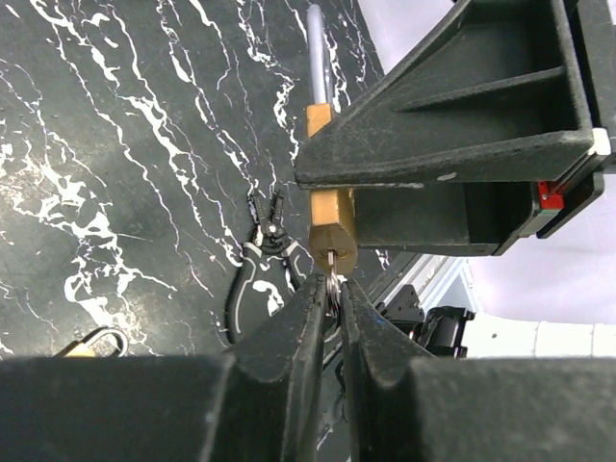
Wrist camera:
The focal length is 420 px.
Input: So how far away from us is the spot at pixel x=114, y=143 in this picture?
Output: 0.373 metres.
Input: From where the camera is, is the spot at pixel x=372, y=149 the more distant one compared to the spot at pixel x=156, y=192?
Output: No.
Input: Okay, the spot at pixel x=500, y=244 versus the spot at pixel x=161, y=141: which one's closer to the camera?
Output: The spot at pixel x=500, y=244.
